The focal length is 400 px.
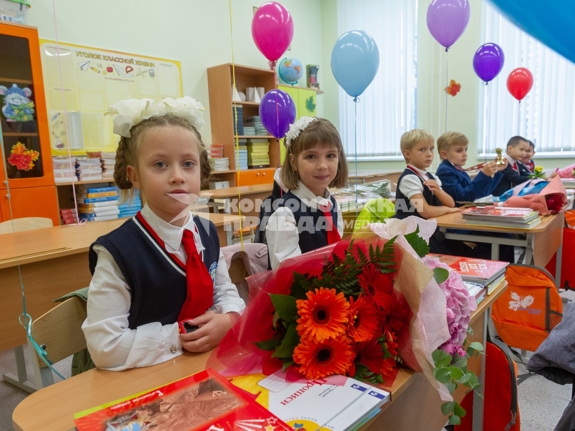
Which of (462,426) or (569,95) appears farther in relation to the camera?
(569,95)

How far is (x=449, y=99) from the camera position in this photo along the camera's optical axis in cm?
565

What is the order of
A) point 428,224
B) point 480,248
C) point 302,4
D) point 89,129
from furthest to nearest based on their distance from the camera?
point 302,4
point 89,129
point 480,248
point 428,224

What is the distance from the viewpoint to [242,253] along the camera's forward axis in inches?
50.9

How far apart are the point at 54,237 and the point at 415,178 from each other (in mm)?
2025

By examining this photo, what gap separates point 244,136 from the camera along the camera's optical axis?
4.79m

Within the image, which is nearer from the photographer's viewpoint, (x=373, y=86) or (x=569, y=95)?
(x=569, y=95)

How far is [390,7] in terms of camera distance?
5663 millimetres

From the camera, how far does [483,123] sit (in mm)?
5410

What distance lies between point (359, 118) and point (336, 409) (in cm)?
610

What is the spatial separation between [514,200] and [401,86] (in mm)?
3812

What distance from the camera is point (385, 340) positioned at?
0.65m

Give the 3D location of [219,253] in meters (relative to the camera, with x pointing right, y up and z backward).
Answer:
(-0.18, -0.10, -1.07)

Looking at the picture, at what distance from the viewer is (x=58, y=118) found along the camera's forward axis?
11.3 feet

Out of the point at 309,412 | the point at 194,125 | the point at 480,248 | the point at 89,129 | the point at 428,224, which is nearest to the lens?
the point at 309,412

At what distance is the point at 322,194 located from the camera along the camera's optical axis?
1453 millimetres

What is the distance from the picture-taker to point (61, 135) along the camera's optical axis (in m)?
3.47

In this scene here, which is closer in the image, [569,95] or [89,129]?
[89,129]

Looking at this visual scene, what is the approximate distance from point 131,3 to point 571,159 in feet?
17.2

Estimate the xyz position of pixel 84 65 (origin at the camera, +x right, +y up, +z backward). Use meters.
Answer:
(-1.79, 1.32, -3.60)

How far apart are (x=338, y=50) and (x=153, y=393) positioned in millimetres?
2444

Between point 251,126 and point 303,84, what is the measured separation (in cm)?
159

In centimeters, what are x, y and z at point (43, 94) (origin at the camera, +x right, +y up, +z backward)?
(-193, 96, -324)
